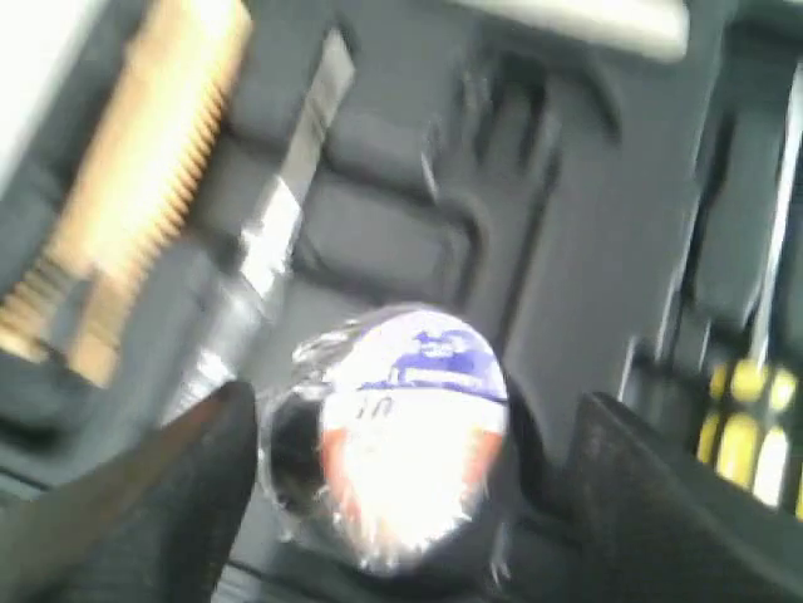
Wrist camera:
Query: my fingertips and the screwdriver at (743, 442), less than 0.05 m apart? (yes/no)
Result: no
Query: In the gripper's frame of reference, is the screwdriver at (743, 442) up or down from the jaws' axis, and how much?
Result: down: 0.030 m
